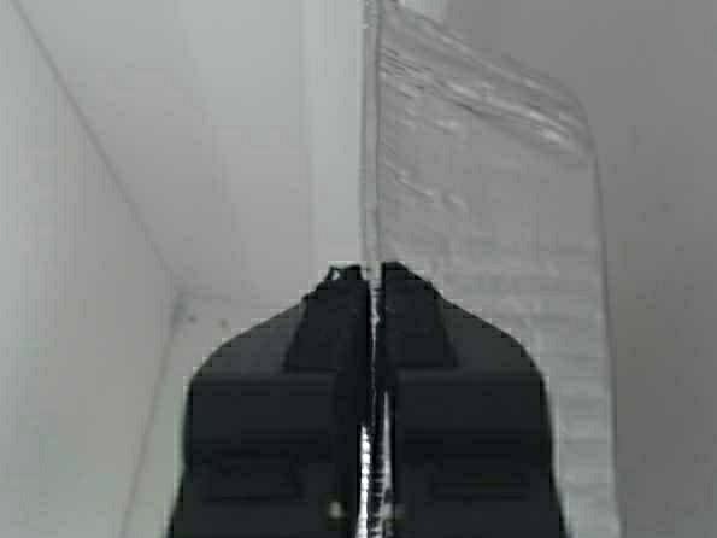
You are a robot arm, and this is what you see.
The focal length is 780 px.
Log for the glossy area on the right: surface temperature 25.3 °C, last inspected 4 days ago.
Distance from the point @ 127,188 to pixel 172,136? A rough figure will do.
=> Around 7 cm.
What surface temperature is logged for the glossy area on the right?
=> The logged surface temperature is 25.3 °C.
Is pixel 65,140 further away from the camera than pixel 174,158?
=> No.
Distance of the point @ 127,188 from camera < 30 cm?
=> No.
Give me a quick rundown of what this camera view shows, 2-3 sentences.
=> Two black gripper fingers come up from the bottom centre, close together. Behind them are plain white and grey surfaces, with a shiny, slightly wrinkled pale grey sheet or panel on the right. No other distinct objects stand out.
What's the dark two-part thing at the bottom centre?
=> Gripper fingers
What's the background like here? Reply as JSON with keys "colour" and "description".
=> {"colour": "white and grey", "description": "plain flat surfaces meeting at a corner on the left"}
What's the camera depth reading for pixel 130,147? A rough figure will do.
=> Around 49 cm.
